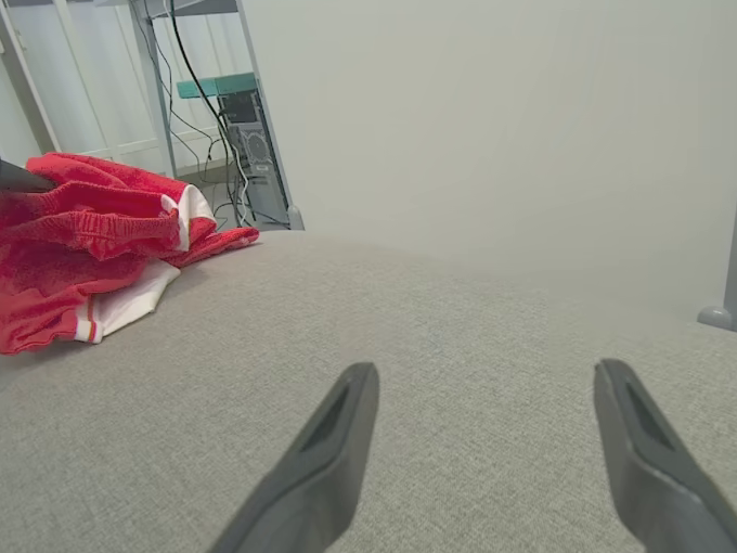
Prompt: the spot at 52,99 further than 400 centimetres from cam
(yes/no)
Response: no

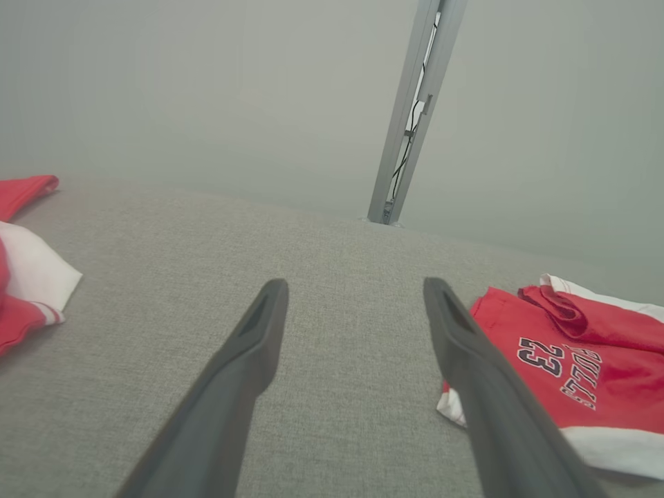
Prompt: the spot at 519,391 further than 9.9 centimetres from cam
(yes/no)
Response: no

